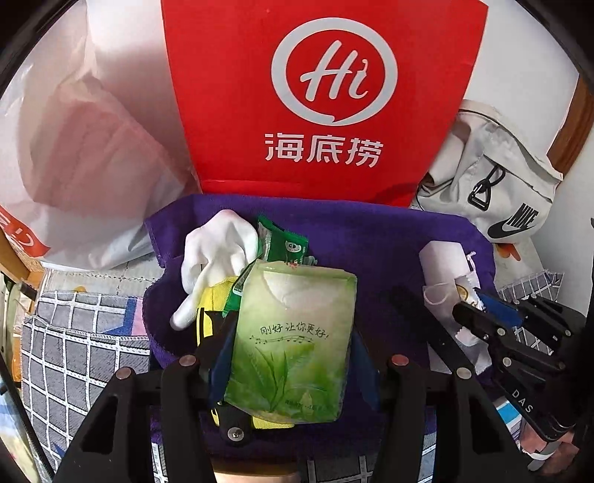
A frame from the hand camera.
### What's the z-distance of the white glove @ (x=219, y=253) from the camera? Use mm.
156 millimetres

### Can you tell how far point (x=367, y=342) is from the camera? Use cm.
9.0 centimetres

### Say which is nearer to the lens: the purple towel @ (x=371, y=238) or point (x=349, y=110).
point (x=349, y=110)

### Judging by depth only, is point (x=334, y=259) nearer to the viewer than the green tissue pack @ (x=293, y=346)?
no

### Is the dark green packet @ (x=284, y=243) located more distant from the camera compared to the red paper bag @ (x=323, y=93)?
yes

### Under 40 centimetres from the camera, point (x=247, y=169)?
yes

